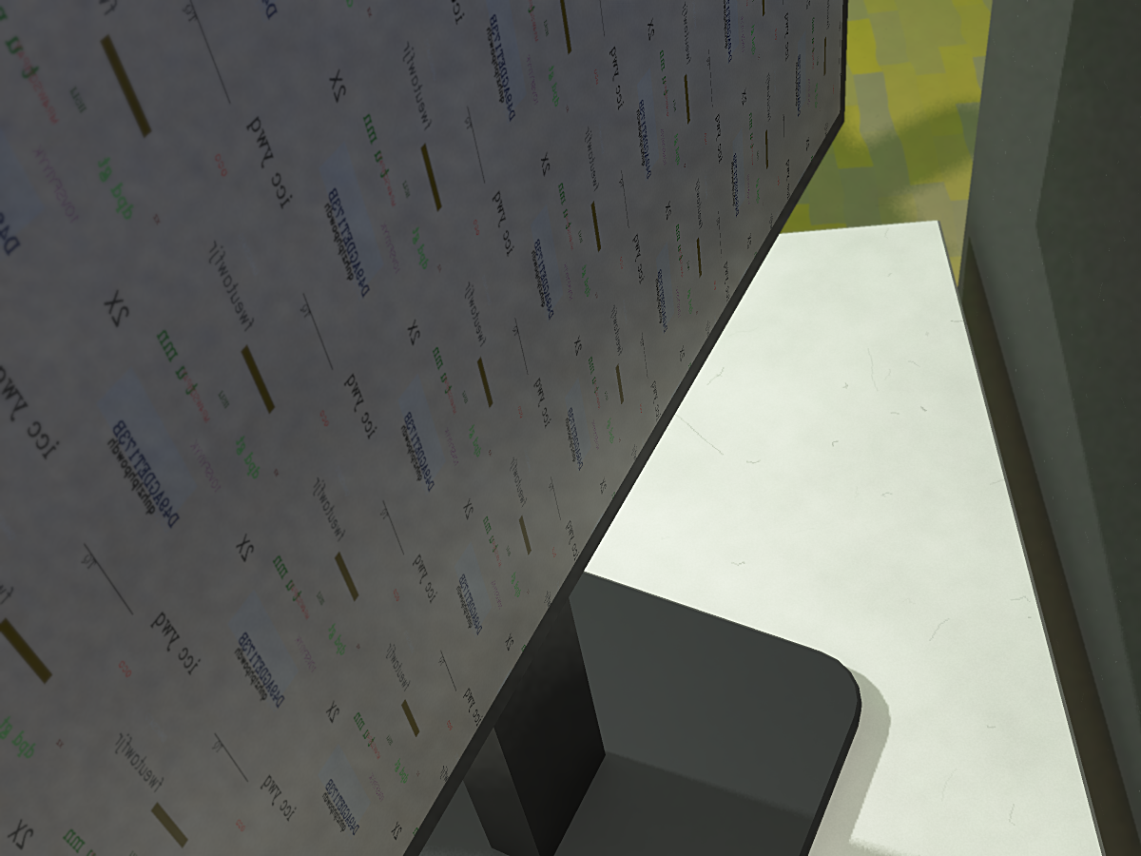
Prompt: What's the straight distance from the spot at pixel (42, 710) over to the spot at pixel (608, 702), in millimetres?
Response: ~360 millimetres

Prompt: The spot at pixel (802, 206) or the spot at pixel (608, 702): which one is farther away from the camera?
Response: The spot at pixel (802, 206)

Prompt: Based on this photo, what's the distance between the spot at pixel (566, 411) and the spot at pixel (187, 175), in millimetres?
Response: ~182 millimetres

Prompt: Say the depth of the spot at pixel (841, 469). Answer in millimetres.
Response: ~635 millimetres

